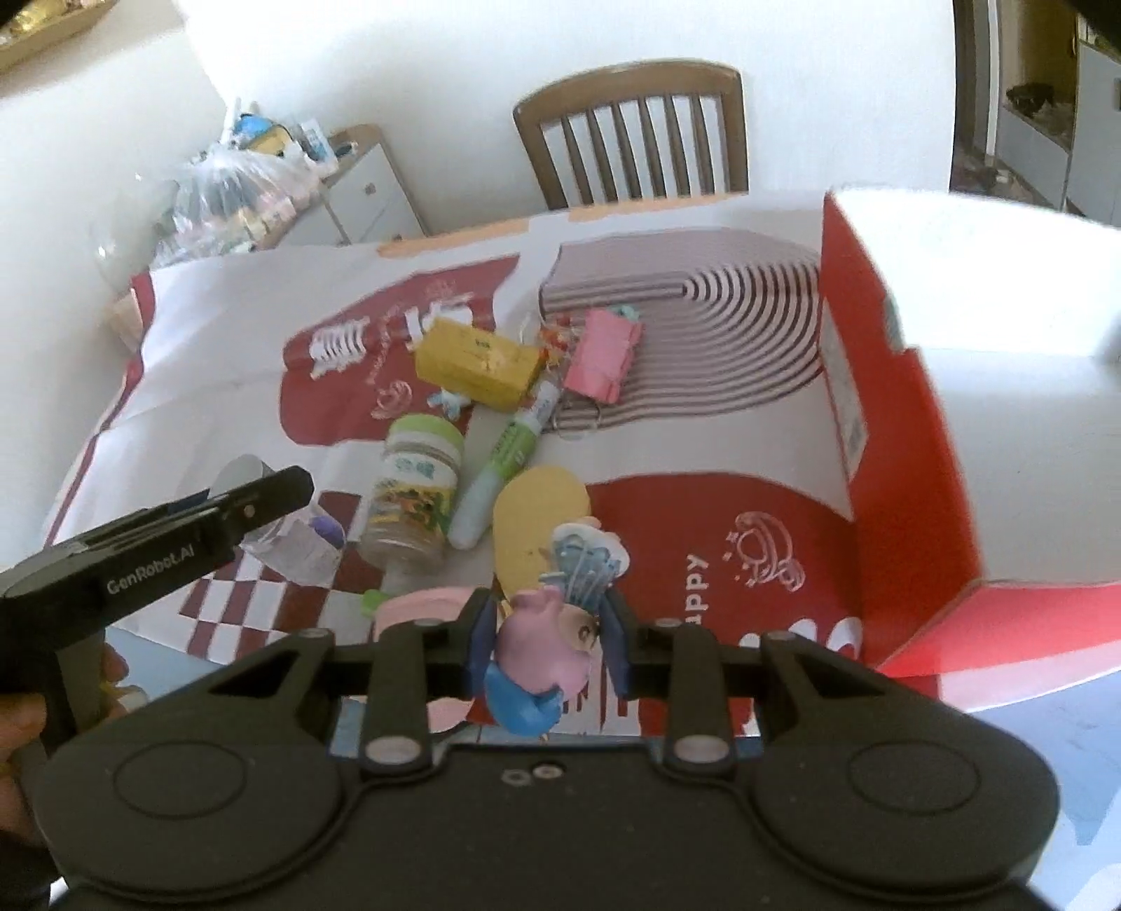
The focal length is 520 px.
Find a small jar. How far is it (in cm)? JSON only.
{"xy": [410, 507], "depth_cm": 25.3}
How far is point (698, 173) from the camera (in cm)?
94.3
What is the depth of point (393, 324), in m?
0.40
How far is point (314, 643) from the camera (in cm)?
8.1
